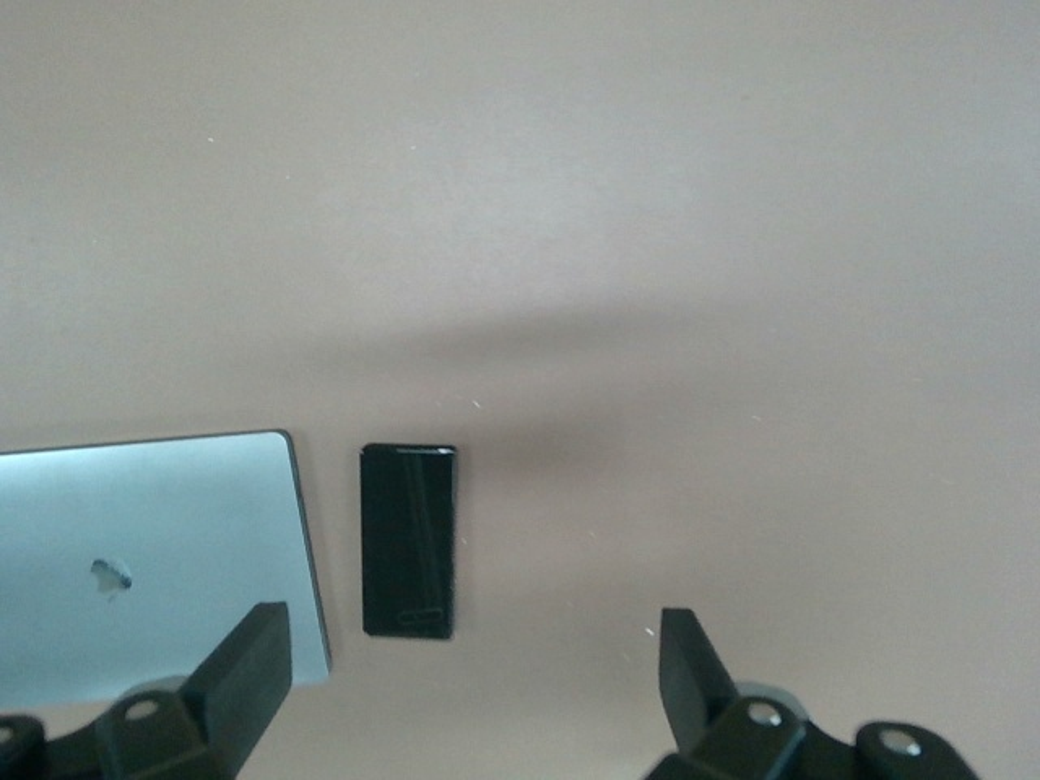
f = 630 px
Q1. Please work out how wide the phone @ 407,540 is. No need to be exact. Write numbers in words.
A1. seven centimetres

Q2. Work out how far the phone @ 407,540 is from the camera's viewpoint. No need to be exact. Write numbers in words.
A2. forty-nine centimetres

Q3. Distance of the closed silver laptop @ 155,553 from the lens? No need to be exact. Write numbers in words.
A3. forty-nine centimetres

